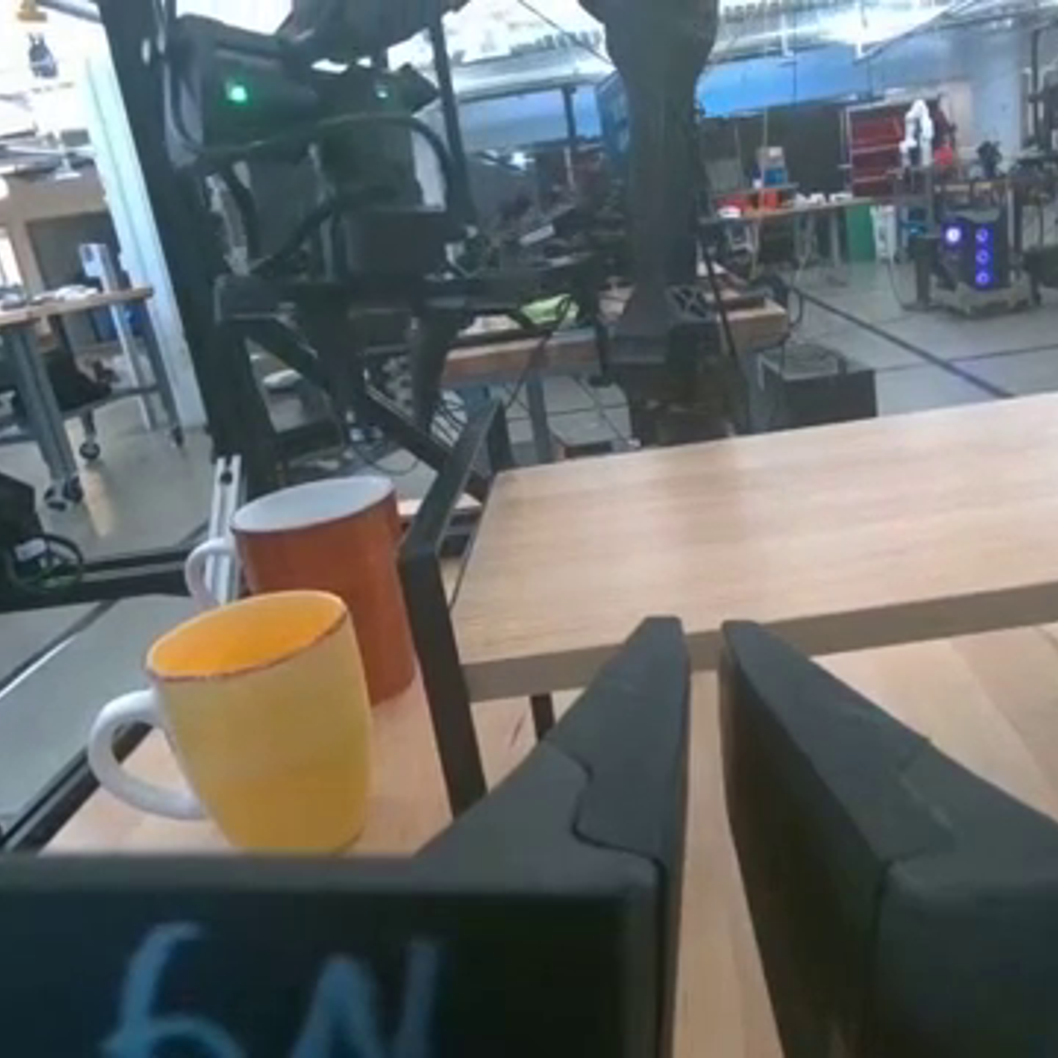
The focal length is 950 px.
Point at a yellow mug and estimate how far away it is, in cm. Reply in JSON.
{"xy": [257, 703], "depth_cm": 38.2}
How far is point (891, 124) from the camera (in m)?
4.008
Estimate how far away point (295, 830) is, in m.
0.408
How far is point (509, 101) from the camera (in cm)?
356.9
